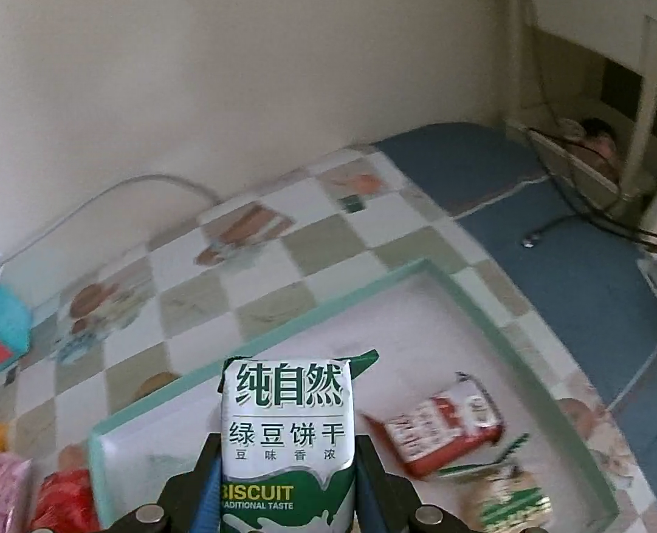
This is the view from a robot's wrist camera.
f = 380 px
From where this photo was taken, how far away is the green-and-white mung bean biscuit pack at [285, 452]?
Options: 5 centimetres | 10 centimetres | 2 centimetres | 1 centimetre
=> 10 centimetres
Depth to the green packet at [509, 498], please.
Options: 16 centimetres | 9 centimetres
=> 16 centimetres
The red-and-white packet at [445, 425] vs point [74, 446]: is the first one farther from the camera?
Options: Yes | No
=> No
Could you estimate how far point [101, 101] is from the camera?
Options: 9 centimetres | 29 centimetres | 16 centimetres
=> 29 centimetres
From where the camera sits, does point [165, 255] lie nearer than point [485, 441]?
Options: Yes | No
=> No
